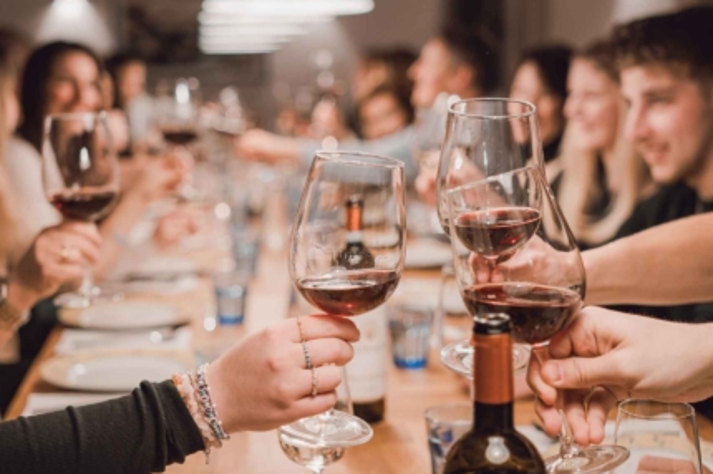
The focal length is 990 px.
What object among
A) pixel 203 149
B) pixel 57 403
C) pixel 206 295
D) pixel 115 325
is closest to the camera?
pixel 57 403

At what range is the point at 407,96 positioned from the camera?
5.75 metres

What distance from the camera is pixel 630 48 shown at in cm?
237

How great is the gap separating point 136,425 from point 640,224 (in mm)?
1777

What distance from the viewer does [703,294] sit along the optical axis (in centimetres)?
166

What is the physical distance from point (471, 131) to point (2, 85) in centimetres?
228

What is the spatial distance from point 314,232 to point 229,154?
334 centimetres

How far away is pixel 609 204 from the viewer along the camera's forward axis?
10.5ft

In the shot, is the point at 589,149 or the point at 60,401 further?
the point at 589,149

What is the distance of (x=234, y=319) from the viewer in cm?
221

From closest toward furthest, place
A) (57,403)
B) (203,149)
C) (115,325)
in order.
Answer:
1. (57,403)
2. (115,325)
3. (203,149)

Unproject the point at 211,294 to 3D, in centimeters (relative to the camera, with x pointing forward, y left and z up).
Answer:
(259, 38, -15)

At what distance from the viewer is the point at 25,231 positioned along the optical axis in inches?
118

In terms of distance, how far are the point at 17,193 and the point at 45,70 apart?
0.52 m

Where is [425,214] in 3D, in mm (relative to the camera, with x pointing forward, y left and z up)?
(3541, -246, 80)

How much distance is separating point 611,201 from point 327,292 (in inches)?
91.3

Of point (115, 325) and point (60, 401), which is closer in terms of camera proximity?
point (60, 401)

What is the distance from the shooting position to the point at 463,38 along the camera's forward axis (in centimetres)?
433

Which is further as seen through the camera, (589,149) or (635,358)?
(589,149)

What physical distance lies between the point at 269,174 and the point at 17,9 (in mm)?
5964

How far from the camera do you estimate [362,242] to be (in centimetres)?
104

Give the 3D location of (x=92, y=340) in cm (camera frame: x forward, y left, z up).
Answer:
(206, 55, -22)

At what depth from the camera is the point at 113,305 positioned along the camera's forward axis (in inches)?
93.1
